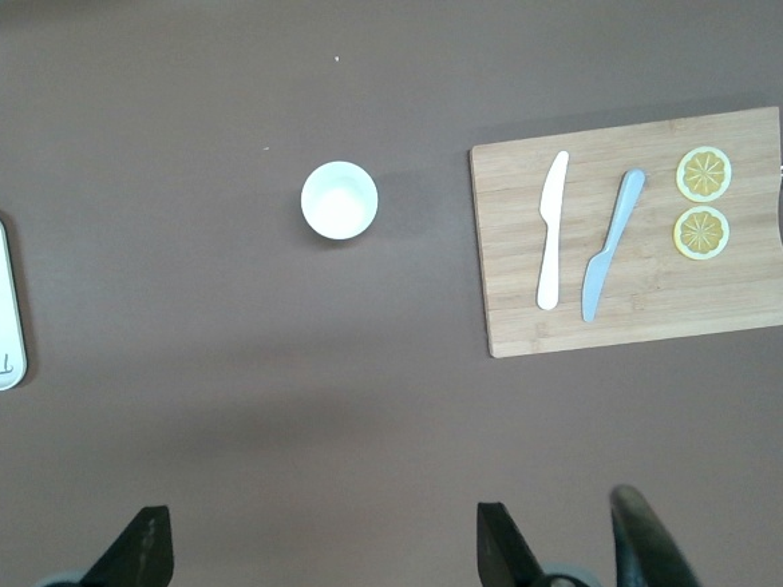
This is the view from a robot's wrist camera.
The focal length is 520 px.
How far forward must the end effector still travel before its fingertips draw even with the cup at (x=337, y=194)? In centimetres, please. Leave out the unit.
41.5

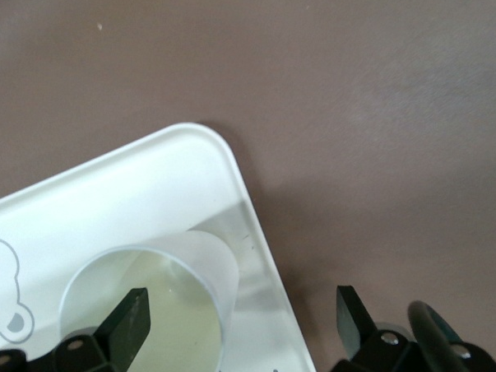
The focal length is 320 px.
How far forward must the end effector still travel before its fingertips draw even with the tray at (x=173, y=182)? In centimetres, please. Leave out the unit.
5.8

